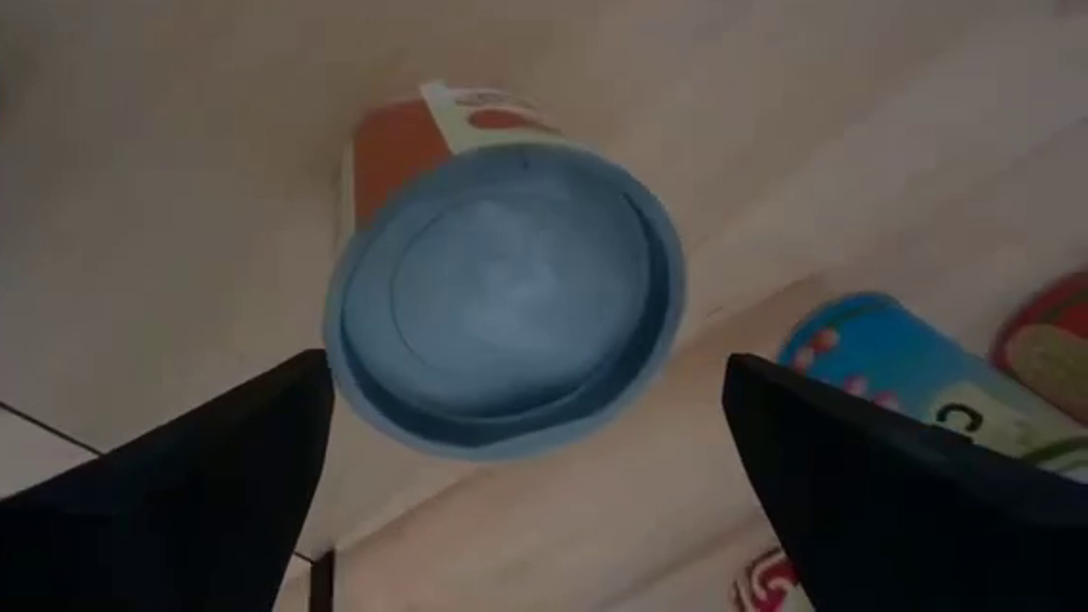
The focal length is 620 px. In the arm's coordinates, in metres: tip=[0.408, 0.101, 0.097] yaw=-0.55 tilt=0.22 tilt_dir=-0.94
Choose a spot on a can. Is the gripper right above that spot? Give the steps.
Can: at (507, 298)
Spot straight below the gripper: (526, 355)
Error right in the image ≈ -0.004 m
Error up in the image ≈ 0.012 m
Image right, in the arm's axes = (cos(yaw), sin(yaw)) = (cos(-0.55), sin(-0.55)) = (0.853, -0.523)
Image up, in the arm's axes = (-sin(yaw), cos(yaw)) = (0.523, 0.853)
Move = error right * image right + error up * image up = -0.004 * (0.853, -0.523) + 0.012 * (0.523, 0.853) = (0.003, 0.012) m
New position = tip + move = (0.408, 0.101) + (0.003, 0.012) = (0.411, 0.113) m
Distance to move = sqrt(0.003^2 + 0.012^2) = 0.012 m
Lined up (within 0.02 m)? 0.012 < 0.02, so yes
